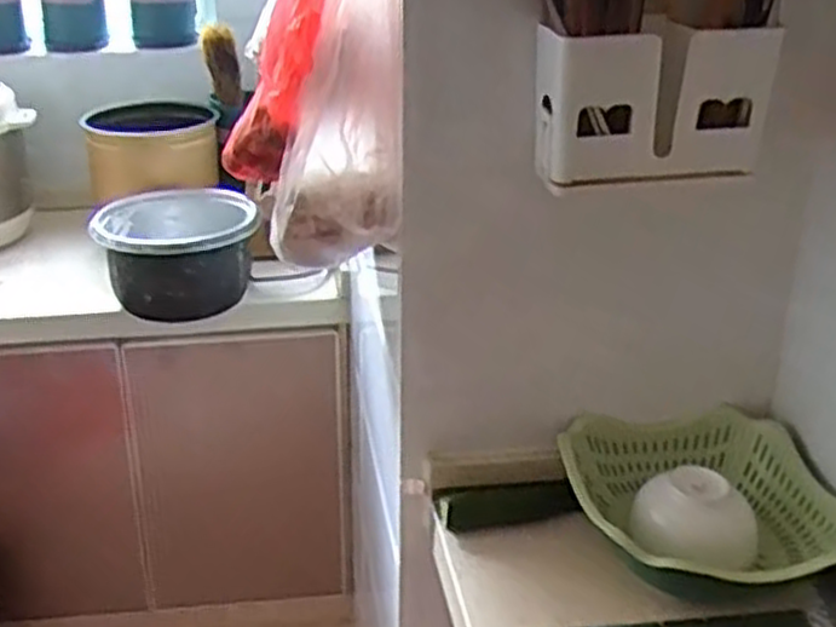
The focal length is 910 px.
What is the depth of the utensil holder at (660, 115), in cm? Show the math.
Edge pixels: (533, 99), (772, 90)
Physical span ≈ 21.9 cm
Span in pixels = √((772 - 533)² + (99 - 90)²) = 239 px
Depth = focal length × physical span / span in pixels = 910 × 21.9 / 239 = 83.4 cm
